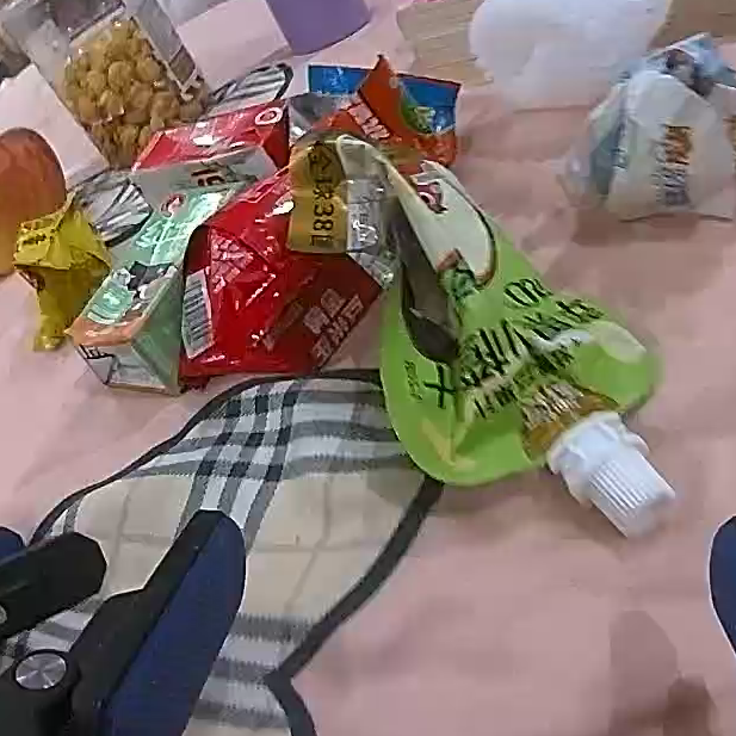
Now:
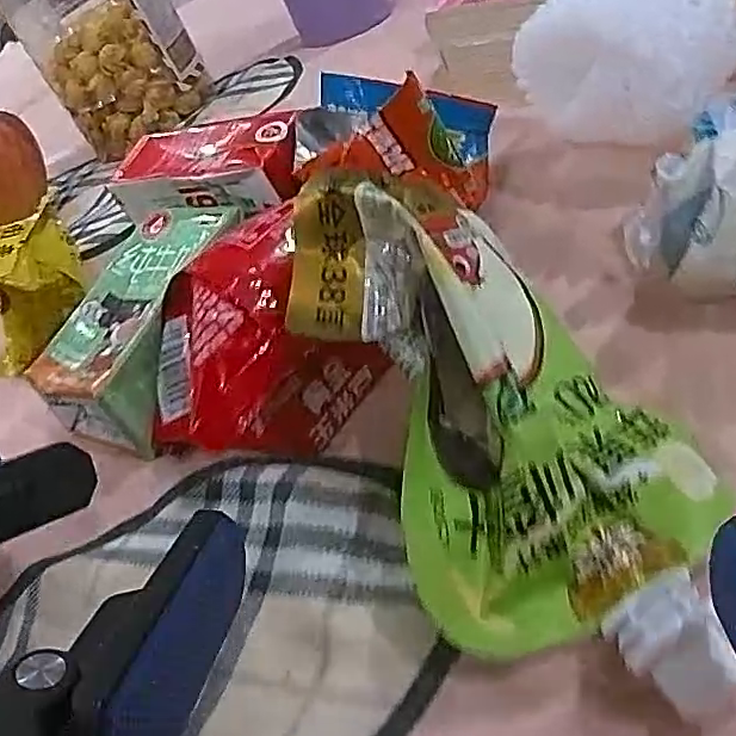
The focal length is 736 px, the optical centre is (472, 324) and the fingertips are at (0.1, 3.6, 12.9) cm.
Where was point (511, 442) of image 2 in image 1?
[464, 314]
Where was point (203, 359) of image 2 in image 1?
[220, 289]
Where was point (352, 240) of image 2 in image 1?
[336, 181]
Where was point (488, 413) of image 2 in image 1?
[447, 299]
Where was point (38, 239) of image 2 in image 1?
[68, 227]
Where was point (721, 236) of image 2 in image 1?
[636, 159]
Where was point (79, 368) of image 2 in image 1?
[113, 322]
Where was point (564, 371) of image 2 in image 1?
[515, 275]
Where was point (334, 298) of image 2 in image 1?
[324, 228]
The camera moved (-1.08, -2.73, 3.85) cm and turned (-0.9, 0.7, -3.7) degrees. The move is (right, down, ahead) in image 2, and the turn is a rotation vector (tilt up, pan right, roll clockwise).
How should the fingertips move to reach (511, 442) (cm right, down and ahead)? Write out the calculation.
Same point in image 1: (464, 314)
Lens distortion: small
With the camera's turn undone = (464, 314) rotated by (0.9, -0.7, 3.7) degrees = (456, 302)
Shift in y = 302 - 442 = -140 px
Pixels from centre = 302 - 324 = -22 px
Depth = (focal length * move down - pixels from centre * move ahead) / shift = (736 * (-2.73) - (-22) * 3.85) / (-140) = (-2009.28 - (-84.7)) / (-140) = -1924.58 / (-140) = 13.7 cm
Right of the camera = (x - centre x) * depth / focal length = (511 - 472) * 13.7 / 736 = 0.7 cm
Down from the camera = (y - centre y) * depth / focal length = (442 - 324) * 13.7 / 736 = 2.2 cm
Offset = (right, down, depth) - fingertips = (0.7, 2.2, 13.7) - (0.1, 3.6, 12.9) = (0.6, -1.4, 0.8) cm
Is that point where the fingertips would close? maybe
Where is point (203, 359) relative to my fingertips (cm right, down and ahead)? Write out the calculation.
Same point in image 1: (220, 289)
Lens distortion: small
With the camera's turn undone = (220, 289) rotated by (0.9, -0.7, 3.7) degrees = (213, 261)
Shift in y = 261 - 359 = -98 px
Pixels from centre = 261 - 324 = -63 px
Depth = (focal length * move down - pixels from centre * move ahead) / shift = (736 * (-2.73) - (-63) * 3.85) / (-98) = (-2009.28 - (-242.55)) / (-98) = -1766.73 / (-98) = 18.0 cm
Right of the camera ≈ -7.0 cm
Down from the camera ≈ 0.9 cm
Offset = (right, down, depth) - fingertips = (-7.0, 0.9, 18.0) - (0.1, 3.6, 12.9) = (-7.1, -2.7, 5.1) cm
Is that point where the fingertips would close? no
